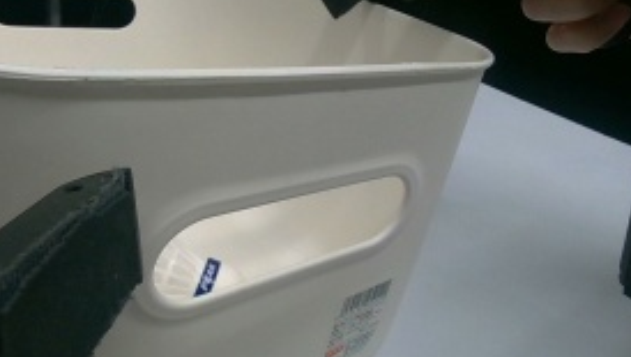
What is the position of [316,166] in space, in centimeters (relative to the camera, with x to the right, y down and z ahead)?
(0.0, -0.3, 14.3)

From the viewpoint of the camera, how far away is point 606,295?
0.32 meters

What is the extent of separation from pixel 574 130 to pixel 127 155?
2.024 ft

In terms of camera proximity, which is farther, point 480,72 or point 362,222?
point 362,222

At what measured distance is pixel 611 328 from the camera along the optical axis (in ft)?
0.96

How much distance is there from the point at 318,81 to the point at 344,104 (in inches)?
0.55

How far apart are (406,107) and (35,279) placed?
0.377 ft

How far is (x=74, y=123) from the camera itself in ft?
0.32

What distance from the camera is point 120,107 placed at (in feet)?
0.33

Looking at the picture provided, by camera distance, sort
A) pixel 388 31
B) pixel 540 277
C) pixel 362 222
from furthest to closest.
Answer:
1. pixel 540 277
2. pixel 362 222
3. pixel 388 31

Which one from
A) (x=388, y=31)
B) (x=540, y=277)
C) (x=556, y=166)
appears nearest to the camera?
(x=388, y=31)

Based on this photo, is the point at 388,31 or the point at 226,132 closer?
the point at 226,132

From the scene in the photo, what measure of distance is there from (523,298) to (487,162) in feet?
0.64

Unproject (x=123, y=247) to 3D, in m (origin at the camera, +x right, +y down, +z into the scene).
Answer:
(-0.032, 0.011, 0.085)

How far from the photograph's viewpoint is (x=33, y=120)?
3.73 inches

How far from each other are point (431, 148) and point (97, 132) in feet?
0.37

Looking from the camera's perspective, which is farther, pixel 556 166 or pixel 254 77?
pixel 556 166

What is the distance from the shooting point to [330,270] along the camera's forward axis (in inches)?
6.86

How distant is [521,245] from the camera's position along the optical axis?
357 millimetres

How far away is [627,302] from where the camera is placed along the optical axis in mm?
312

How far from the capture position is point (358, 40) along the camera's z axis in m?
0.24

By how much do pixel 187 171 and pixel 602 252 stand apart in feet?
1.16

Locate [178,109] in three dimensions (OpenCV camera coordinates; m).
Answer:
(-0.029, -0.015, 0.107)
